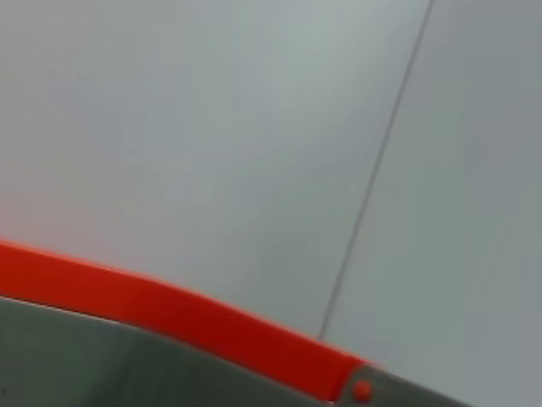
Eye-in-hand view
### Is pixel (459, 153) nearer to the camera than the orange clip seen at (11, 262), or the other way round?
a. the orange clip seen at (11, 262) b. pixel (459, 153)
a.

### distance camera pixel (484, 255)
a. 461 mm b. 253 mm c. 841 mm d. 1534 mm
c.

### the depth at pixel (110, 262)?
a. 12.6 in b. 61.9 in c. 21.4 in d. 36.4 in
c.

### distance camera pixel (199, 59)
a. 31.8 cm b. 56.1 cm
b.

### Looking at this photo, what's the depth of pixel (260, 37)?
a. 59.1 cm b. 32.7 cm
a.

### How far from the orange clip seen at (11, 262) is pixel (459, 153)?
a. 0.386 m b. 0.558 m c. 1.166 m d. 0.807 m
a.

